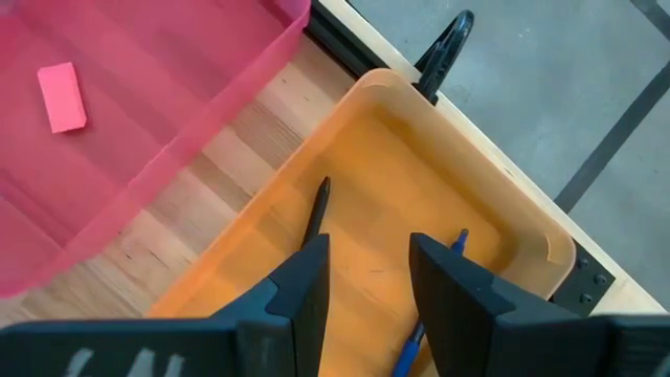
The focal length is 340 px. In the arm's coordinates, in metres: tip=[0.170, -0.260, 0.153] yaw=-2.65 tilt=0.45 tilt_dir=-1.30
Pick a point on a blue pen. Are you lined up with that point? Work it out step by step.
Blue pen: pixel (410, 349)
Where the gripper would land: (331, 228)
Offset right in the picture ≈ 0.063 m
Offset up in the picture ≈ -0.096 m
Picture right, in the arm's axes = (cos(yaw), sin(yaw)) = (cos(-2.65), sin(-2.65)) = (-0.882, -0.472)
Picture up, in the arm's axes = (-sin(yaw), cos(yaw)) = (0.472, -0.882)
Move = offset right × picture right + offset up × picture up = 0.063 × (-0.882, -0.472) + (-0.096) × (0.472, -0.882) = (-0.101, 0.055) m
New position = tip + move = (0.170, -0.260) + (-0.101, 0.055) = (0.069, -0.205) m
Distance to move = √((-0.101)² + 0.055²) = 0.115 m
Lined up (within 0.02 m)? 0.115 ≥ 0.02, so no
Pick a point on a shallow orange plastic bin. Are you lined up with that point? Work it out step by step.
Shallow orange plastic bin: pixel (417, 182)
Where the gripper would land: (331, 228)
Offset right in the picture ≈ 0.071 m
Offset up in the picture ≈ 0.037 m
Picture right, in the arm's axes = (cos(yaw), sin(yaw)) = (cos(-2.65), sin(-2.65)) = (-0.882, -0.472)
Picture up, in the arm's axes = (-sin(yaw), cos(yaw)) = (0.472, -0.882)
Move = offset right × picture right + offset up × picture up = 0.071 × (-0.882, -0.472) + 0.037 × (0.472, -0.882) = (-0.045, -0.066) m
New position = tip + move = (0.170, -0.260) + (-0.045, -0.066) = (0.125, -0.326) m
Distance to move = √((-0.045)² + (-0.066)²) = 0.080 m
Lined up (within 0.02 m)? 0.080 ≥ 0.02, so no
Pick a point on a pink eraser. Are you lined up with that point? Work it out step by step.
Pink eraser: pixel (57, 76)
Where the gripper would land: (331, 228)
Offset right in the picture ≈ -0.205 m
Offset up in the picture ≈ 0.110 m
Picture right, in the arm's axes = (cos(yaw), sin(yaw)) = (cos(-2.65), sin(-2.65)) = (-0.882, -0.472)
Picture up, in the arm's axes = (-sin(yaw), cos(yaw)) = (0.472, -0.882)
Move = offset right × picture right + offset up × picture up = -0.205 × (-0.882, -0.472) + 0.110 × (0.472, -0.882) = (0.233, 0.000) m
New position = tip + move = (0.170, -0.260) + (0.233, 0.000) = (0.403, -0.260) m
Distance to move = √(0.233² + 0.000²) = 0.233 m
Lined up (within 0.02 m)? 0.233 ≥ 0.02, so no
